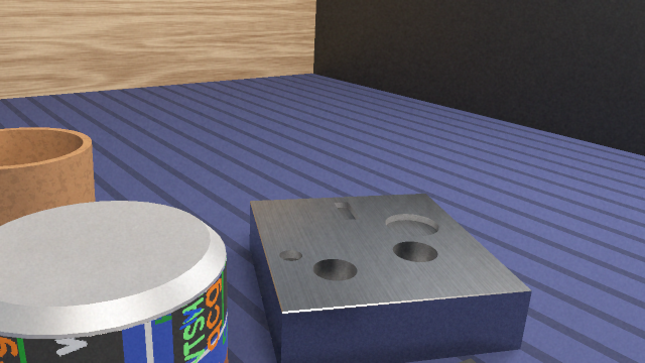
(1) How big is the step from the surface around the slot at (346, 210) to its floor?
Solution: ~0.4 centimeters
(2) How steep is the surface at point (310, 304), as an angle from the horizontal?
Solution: ~1°
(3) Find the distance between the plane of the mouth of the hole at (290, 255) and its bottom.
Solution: ~0.5 centimeters
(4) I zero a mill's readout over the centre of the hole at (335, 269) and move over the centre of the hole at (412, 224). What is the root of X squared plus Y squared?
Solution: ~8.4 centimeters
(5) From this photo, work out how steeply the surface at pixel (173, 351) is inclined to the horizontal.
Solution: ~90°
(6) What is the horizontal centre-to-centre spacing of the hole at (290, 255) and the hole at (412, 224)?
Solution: ~9.3 centimeters
